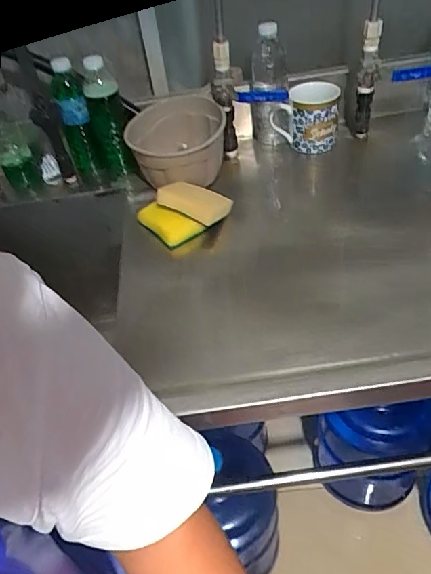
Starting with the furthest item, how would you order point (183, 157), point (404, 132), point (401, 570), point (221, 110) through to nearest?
point (401, 570) > point (404, 132) > point (221, 110) > point (183, 157)

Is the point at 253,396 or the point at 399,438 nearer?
the point at 253,396

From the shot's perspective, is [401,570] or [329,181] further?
[401,570]

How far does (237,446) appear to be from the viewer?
41.05 inches

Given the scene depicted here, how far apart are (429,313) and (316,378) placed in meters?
0.175

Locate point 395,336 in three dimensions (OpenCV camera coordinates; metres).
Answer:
(0.223, 0.061, 0.593)

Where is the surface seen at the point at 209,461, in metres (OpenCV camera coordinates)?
(-0.005, 0.128, 0.353)

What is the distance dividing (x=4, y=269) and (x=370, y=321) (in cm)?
48.9

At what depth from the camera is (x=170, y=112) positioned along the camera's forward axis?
0.914m

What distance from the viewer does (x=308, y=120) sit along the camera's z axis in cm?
86.4

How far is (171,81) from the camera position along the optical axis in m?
1.008

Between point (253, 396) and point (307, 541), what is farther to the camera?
point (307, 541)

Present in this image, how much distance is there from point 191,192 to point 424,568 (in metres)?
1.075

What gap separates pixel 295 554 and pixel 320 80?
1117mm

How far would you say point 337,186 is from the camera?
3.180 feet

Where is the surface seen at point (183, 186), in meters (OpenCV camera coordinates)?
(-0.055, -0.172, 0.810)

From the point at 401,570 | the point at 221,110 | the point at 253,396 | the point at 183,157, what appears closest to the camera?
the point at 253,396

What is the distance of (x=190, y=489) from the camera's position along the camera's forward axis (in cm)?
32.8

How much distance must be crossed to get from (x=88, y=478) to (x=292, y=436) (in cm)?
124.4

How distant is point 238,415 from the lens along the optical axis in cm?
55.8

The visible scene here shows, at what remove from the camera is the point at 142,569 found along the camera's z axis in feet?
1.207

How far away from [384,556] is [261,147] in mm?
1044

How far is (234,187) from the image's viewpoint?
0.892 metres
